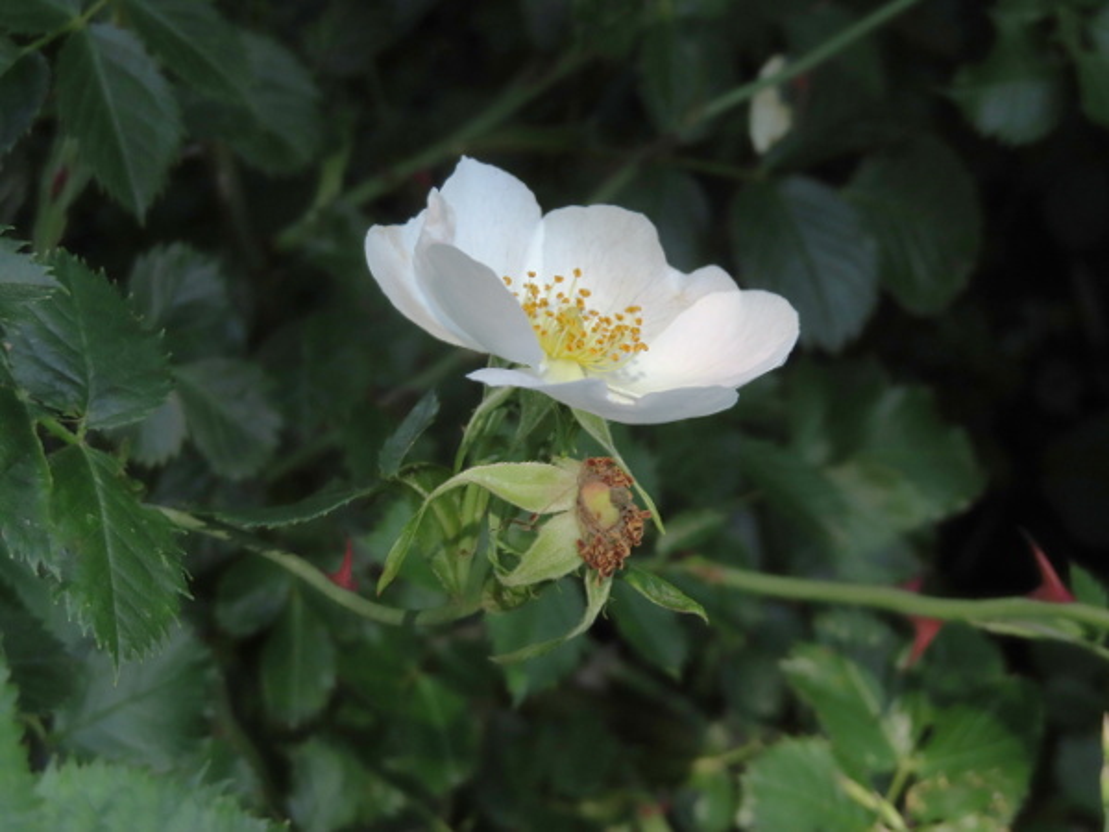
Report the depth value at the flower center at pixel [577, 326]. (in centimetres) Reply in plain English.

The depth of the flower center at pixel [577, 326] is 24.6 centimeters.

What's the depth of the white rose flower at pixel [577, 302] in this frame, in centimetres? Reply in plain English.

Seen from the camera, the white rose flower at pixel [577, 302] lies at a depth of 24.7 centimeters.

Depth of the white petal at pixel [618, 402] from the viewer, in centimetres? Reply in plain English.

From the lens, the white petal at pixel [618, 402] is about 21.4 centimeters away.

does the camera sit more than 11 centimeters from the green leaflet at pixel [119, 113]
True or false?

True.

Is it the serrated leaf at pixel [115, 553] or the spot at [257, 394] that's farther from the camera? Reply in plain English.

Between the serrated leaf at pixel [115, 553] and the spot at [257, 394], the greater distance from the camera belongs to the spot at [257, 394].

Compute the depth of the spot at [95, 78] in camera coordinates. (in centimetres) Reply in plain English.

The spot at [95, 78] lies at roughly 25.5 centimeters from the camera.

Could you tell me how far apart the flower center at pixel [577, 326] and the white rose flower at pixel [577, 302] really are, in centimetres? Reply in plain English.

The 3D distance between the flower center at pixel [577, 326] and the white rose flower at pixel [577, 302] comes to 0.3 centimeters.

How much farther from the viewer is the spot at [335, 222] than the spot at [564, 503], in centimetres? Reply in plain English.

The depth gap between the spot at [564, 503] and the farther spot at [335, 222] is 12.0 centimeters.

